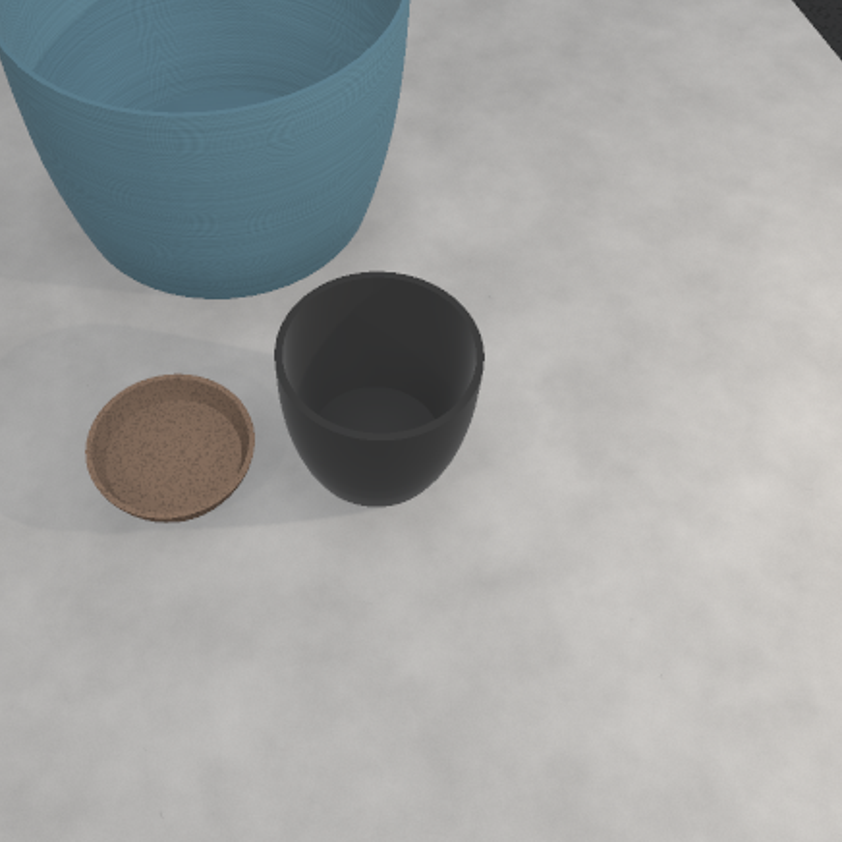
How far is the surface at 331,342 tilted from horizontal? 83°
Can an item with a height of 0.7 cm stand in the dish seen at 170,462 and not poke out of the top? Yes
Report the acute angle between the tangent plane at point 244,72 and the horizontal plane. 75°
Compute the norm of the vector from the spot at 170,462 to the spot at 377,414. 12.4 cm
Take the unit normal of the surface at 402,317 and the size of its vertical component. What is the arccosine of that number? 87°
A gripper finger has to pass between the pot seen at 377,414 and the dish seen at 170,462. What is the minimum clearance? 2.2 cm
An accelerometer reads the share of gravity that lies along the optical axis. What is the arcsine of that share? 57°
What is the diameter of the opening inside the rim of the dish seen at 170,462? 8.9 cm
